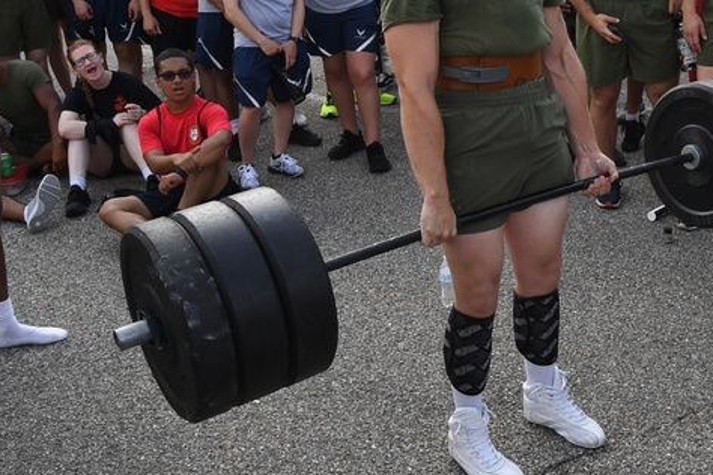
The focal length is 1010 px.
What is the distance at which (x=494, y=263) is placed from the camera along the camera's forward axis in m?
3.10

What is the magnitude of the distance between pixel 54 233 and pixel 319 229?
1.51 m

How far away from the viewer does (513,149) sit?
117 inches

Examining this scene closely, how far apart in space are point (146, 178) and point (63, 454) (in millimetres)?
2520

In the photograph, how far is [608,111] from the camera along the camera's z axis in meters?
5.61

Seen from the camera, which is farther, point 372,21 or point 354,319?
point 372,21

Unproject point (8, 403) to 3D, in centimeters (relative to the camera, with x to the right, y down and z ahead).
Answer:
(-130, 62, 414)

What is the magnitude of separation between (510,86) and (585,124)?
0.37 metres

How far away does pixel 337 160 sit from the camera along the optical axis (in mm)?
6892

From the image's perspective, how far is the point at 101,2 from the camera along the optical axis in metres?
7.68

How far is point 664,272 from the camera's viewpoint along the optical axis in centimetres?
466

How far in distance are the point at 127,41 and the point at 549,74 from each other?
5.28 m

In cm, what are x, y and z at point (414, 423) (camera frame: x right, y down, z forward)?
(21, 65, 365)

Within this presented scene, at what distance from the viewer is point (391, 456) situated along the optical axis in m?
3.47

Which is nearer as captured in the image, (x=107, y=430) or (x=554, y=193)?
(x=554, y=193)

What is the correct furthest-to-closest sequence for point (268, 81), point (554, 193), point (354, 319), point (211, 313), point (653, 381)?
point (268, 81) → point (354, 319) → point (653, 381) → point (554, 193) → point (211, 313)

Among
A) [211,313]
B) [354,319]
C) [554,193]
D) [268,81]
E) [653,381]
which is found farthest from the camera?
[268,81]

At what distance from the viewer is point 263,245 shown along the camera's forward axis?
99.1 inches

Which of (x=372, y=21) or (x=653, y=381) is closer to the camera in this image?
(x=653, y=381)

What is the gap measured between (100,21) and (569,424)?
18.3 ft

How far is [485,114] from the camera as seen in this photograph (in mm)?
2947

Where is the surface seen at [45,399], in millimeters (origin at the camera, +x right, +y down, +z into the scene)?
(-1164, 605, 4136)

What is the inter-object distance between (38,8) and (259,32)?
1985 mm
